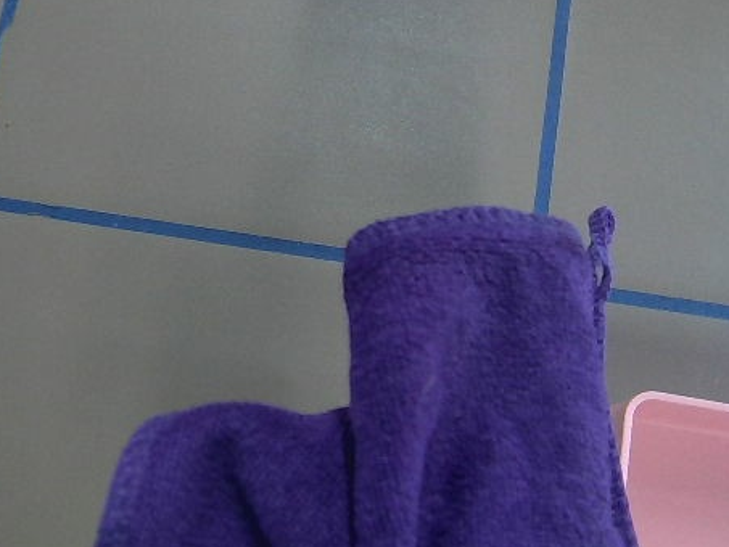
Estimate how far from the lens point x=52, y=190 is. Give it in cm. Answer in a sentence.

Point x=52, y=190 lies at roughly 51.1 centimeters from the camera.

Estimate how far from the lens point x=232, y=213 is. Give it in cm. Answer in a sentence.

Point x=232, y=213 lies at roughly 51.4 centimeters from the camera.

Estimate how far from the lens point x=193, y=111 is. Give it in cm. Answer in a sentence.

Point x=193, y=111 lies at roughly 52.6 centimeters from the camera.

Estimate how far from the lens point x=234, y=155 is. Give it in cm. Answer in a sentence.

Point x=234, y=155 lies at roughly 52.2 centimeters from the camera.

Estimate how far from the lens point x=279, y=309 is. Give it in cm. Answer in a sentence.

Point x=279, y=309 lies at roughly 50.4 centimeters from the camera.

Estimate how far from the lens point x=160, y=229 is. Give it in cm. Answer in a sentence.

Point x=160, y=229 lies at roughly 51.0 centimeters from the camera.

